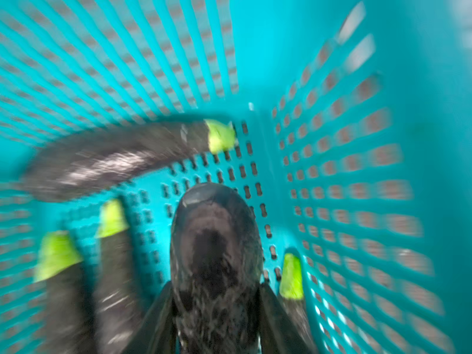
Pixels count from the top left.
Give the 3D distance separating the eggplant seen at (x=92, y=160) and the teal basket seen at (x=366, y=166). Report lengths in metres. 0.149 m.
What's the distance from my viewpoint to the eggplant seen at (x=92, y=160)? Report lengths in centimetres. 12.9 cm.
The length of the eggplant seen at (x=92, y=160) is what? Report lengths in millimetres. 139 mm.
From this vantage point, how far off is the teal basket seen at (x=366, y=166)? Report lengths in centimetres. 7.2 cm.
